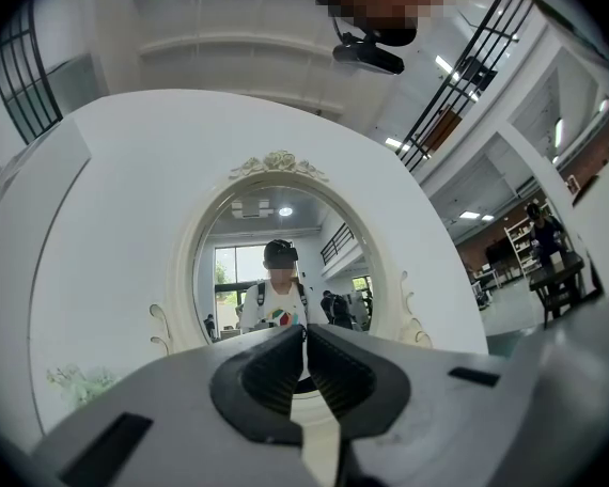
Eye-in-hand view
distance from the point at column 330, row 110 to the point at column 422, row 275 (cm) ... 514.5
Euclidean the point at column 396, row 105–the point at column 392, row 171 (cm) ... 472.2
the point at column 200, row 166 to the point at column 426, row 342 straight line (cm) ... 86.0
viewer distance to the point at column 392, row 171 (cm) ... 80.8
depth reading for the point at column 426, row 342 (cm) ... 33.6
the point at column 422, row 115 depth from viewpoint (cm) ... 208.2
